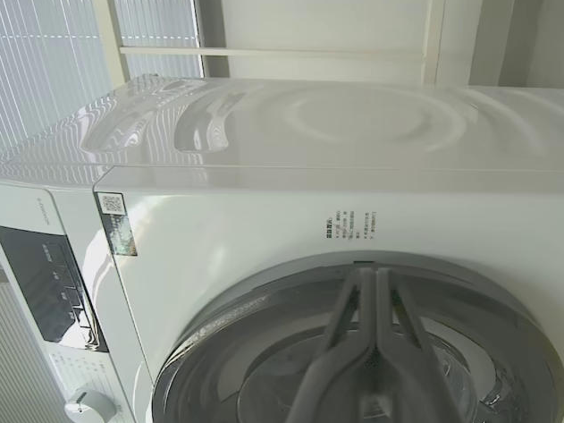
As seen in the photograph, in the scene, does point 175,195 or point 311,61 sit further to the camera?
point 311,61

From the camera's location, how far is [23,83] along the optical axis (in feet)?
4.375

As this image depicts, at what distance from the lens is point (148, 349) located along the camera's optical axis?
1.626 ft

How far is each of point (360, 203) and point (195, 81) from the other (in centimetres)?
43.0

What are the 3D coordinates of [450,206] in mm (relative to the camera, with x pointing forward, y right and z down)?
(374, 151, -4)

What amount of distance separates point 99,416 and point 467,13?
113.2 centimetres

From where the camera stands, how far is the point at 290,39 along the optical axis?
111.5cm

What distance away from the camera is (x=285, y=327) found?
0.439 metres

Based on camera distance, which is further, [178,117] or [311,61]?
[311,61]

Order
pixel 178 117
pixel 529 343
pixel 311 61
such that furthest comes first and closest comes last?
pixel 311 61, pixel 178 117, pixel 529 343

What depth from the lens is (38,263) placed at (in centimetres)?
46.5

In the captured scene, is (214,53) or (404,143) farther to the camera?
(214,53)

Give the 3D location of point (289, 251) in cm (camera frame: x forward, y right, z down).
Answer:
(41.6, 0.7, 3.9)

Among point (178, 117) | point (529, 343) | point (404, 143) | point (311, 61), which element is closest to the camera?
point (529, 343)

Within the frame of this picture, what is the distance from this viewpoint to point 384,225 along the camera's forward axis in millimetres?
391

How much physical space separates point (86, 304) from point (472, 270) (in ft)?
1.272

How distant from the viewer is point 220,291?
449 mm

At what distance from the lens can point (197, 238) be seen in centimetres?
41.9

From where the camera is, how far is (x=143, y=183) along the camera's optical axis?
1.346 ft

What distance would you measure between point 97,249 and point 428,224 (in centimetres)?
30.9

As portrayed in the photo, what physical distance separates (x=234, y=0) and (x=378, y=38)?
364 mm

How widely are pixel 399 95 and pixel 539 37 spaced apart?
0.560 m

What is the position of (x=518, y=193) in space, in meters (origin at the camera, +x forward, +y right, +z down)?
(0.364, 0.212, -0.016)
